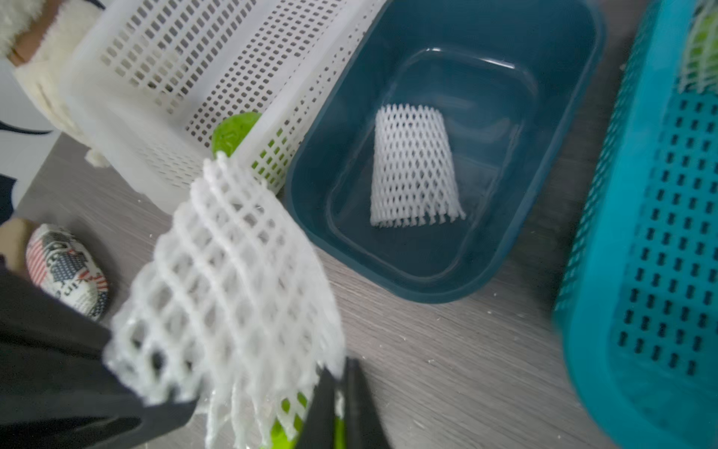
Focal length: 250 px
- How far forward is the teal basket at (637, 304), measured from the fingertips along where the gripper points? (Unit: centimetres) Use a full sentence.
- The teal basket lies ahead of the gripper tips, along the gripper axis, by 7.1 centimeters.
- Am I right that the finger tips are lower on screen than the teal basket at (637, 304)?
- Yes.
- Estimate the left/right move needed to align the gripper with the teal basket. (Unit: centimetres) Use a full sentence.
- Lining my fingers up with the teal basket takes a sideways move of 19.8 centimeters right.
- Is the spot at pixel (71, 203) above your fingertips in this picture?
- Yes.
